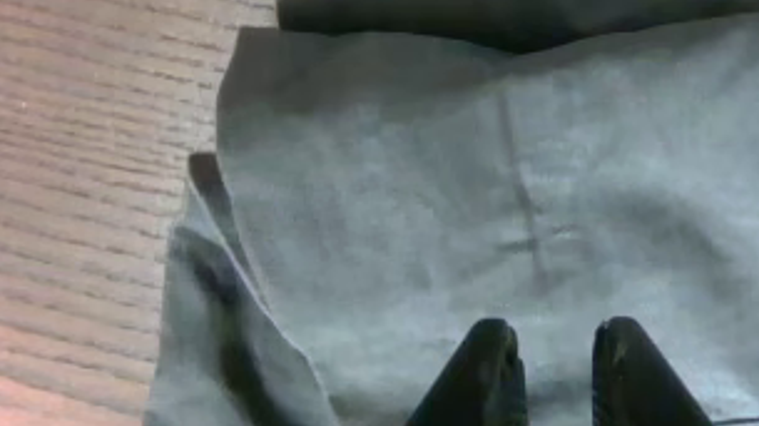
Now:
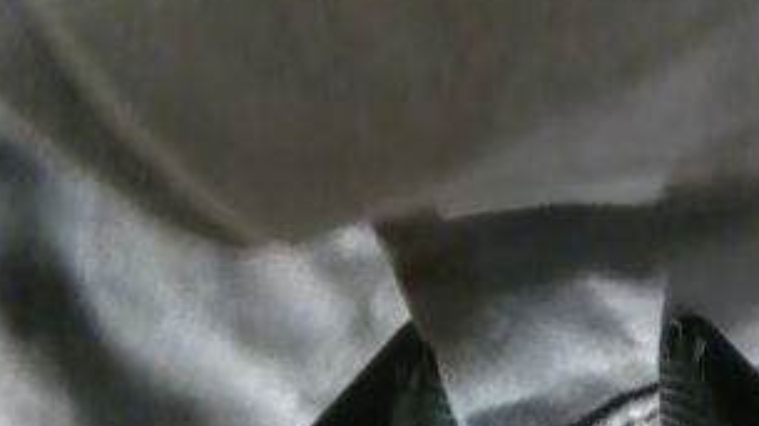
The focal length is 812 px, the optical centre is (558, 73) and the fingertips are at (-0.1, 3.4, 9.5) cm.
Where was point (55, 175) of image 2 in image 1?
[247, 304]
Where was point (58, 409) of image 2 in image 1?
out of view
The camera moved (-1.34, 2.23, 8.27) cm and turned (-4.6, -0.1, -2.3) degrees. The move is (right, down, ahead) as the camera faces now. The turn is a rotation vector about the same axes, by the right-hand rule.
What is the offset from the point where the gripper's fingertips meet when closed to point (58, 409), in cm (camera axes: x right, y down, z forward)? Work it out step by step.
In image 1: out of view, so can't triangulate
Depth ≈ 11.4 cm
Right of the camera = (x - centre x) × depth / focal length = (58 - 558) × 11.4 / 812 = -7.0 cm
Down from the camera = (y - centre y) × depth / focal length = (409 - 73) × 11.4 / 812 = 4.7 cm
Offset = (right, down, depth) - fingertips = (-7.0, 4.7, 11.4) - (-0.1, 3.4, 9.5) = (-6.9, 1.3, 1.9) cm
Between the fingers? no
